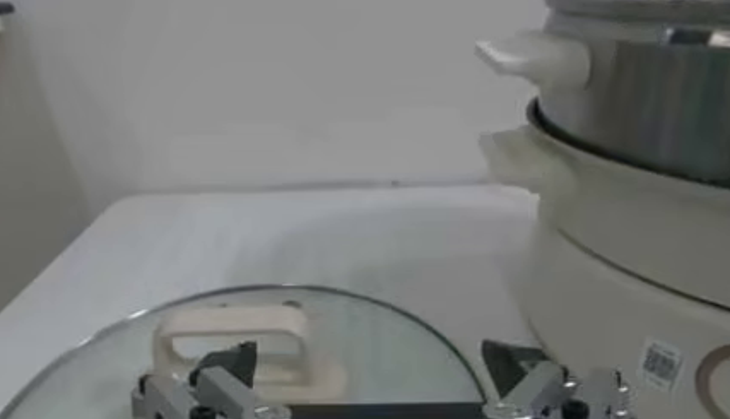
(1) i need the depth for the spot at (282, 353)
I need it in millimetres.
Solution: 309 millimetres
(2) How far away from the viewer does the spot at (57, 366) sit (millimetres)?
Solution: 361 millimetres
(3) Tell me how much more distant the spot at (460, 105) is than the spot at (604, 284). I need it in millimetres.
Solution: 333 millimetres
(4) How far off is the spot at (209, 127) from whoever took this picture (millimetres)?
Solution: 637 millimetres
